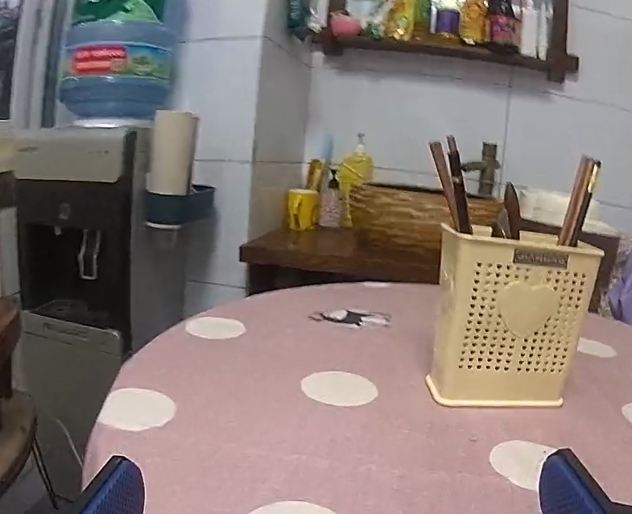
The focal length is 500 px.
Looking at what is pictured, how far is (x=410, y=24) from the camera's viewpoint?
1.268 m

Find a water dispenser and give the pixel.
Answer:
(73, 259)

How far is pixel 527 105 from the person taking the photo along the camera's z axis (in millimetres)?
1311

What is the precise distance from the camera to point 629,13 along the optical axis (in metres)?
1.164

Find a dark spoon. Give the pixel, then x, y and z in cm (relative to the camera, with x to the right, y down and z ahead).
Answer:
(511, 209), at (18.2, -4.7, 43.8)

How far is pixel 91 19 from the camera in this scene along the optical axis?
2.895 ft

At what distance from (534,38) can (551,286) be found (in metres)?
1.109

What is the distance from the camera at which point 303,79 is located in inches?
54.77

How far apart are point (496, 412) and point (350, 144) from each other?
1.156m

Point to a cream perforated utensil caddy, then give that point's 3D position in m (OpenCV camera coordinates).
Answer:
[509,330], at (0.168, 0.062, 0.404)

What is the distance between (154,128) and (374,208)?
496 millimetres

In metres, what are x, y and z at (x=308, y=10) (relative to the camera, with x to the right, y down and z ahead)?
(-0.025, -0.640, 1.164)

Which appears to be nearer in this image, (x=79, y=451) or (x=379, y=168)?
(x=79, y=451)

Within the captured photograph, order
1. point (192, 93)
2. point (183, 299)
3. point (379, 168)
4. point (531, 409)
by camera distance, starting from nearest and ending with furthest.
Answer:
point (531, 409), point (192, 93), point (183, 299), point (379, 168)

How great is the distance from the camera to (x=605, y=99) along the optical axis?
124.2 cm

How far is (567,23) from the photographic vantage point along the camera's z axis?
1200 millimetres

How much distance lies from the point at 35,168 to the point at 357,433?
35.63 inches

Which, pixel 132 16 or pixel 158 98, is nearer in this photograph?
pixel 132 16

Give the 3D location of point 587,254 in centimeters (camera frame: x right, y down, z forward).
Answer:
(23.5, -0.8, 38.4)

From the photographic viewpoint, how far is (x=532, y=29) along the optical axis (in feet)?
3.914
